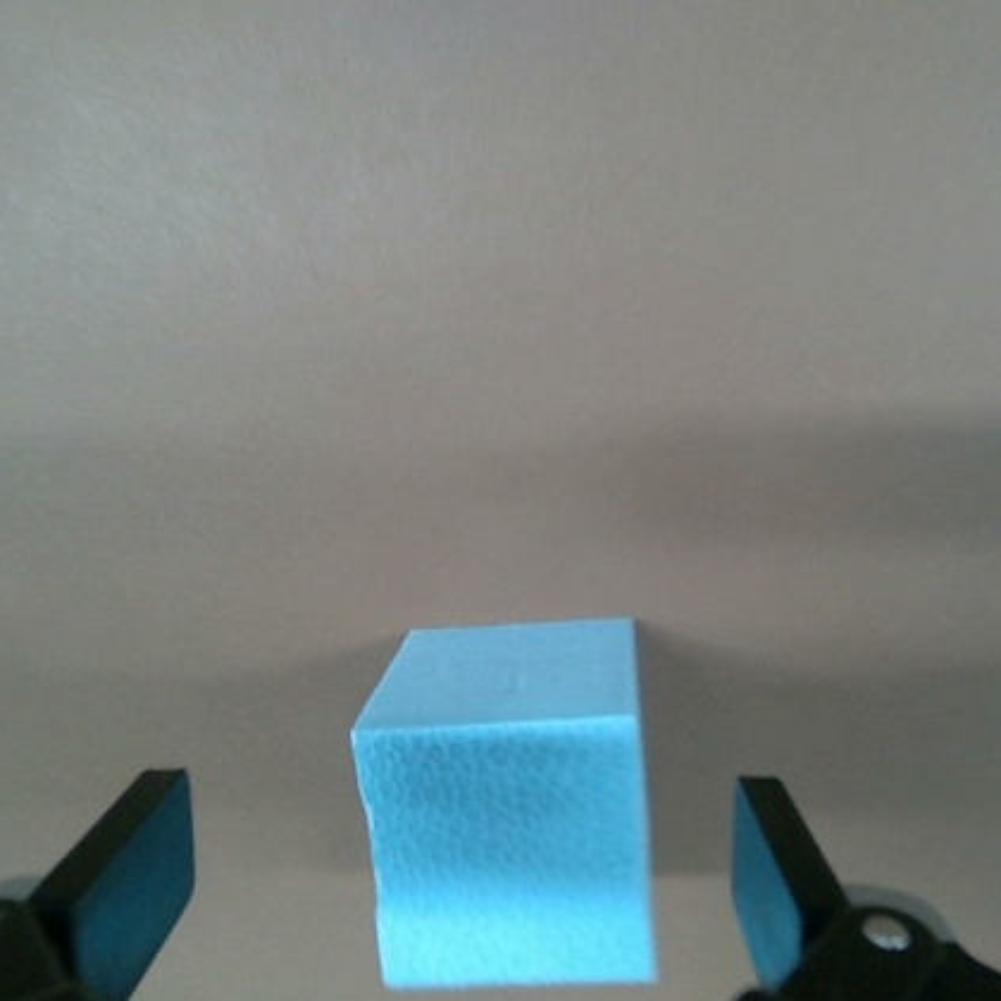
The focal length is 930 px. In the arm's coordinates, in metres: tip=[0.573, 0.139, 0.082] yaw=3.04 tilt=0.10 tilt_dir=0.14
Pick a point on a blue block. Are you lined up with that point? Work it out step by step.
Blue block: pixel (496, 742)
Spot straight below the gripper: (488, 744)
Gap right in the image: about 0.002 m
Gap up in the image: about 0.000 m
Image right, in the arm's axes = (cos(yaw), sin(yaw)) = (cos(3.04), sin(3.04)) = (-0.995, 0.101)
Image up, in the arm's axes = (-sin(yaw), cos(yaw)) = (-0.101, -0.995)
Move = gap right * image right + gap up * image up = 0.002 * (-0.995, 0.101) + 0.000 * (-0.101, -0.995) = (-0.002, 0.000) m
Goal = tip + move = (0.573, 0.139) + (-0.002, 0.000) = (0.571, 0.139) m
Length of the move = sqrt((-0.002)^2 + 0.000^2) = 0.002 m
Lined up (within 0.02 m)? 0.002 < 0.02, so yes
